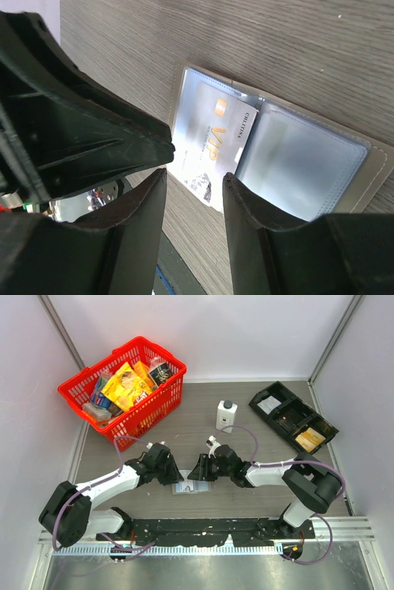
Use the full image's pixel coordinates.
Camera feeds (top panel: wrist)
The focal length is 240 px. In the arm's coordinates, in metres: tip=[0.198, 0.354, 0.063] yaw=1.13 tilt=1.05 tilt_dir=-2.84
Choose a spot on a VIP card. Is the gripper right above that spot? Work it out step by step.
VIP card: pixel (212, 138)
Spot straight below the gripper: (230, 167)
Gap right in the image ≈ -0.014 m
Gap up in the image ≈ 0.020 m
Image right, in the arm's axes = (cos(yaw), sin(yaw)) = (cos(1.13), sin(1.13)) = (0.427, 0.904)
Image up, in the arm's axes = (-sin(yaw), cos(yaw)) = (-0.904, 0.427)
Move = gap right · image right + gap up · image up = -0.014 · (0.427, 0.904) + 0.020 · (-0.904, 0.427) = (-0.024, -0.004) m
New position = tip + move = (0.198, 0.354) + (-0.024, -0.004) = (0.174, 0.350) m
Distance to move = √((-0.024)² + (-0.004)²) = 0.024 m
Lined up (within 0.02 m)? 0.024 ≥ 0.02, so no
